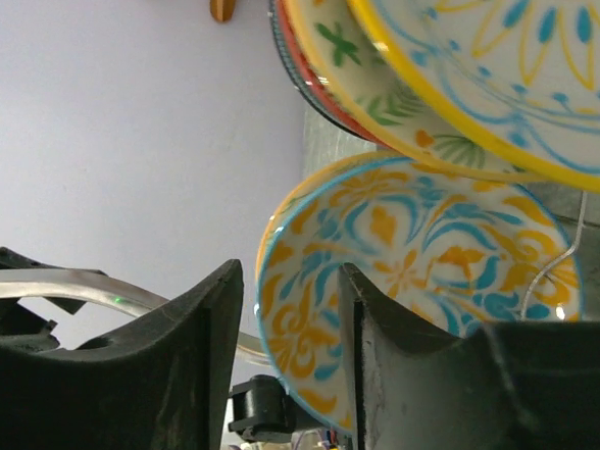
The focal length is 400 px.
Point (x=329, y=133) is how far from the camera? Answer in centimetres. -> 60.4
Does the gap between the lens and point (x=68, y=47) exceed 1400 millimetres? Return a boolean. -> False
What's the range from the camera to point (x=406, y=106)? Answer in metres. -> 0.112
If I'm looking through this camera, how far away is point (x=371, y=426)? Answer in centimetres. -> 7.8
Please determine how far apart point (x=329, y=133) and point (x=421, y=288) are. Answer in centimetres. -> 43.5
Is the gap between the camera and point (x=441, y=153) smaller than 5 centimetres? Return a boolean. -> False
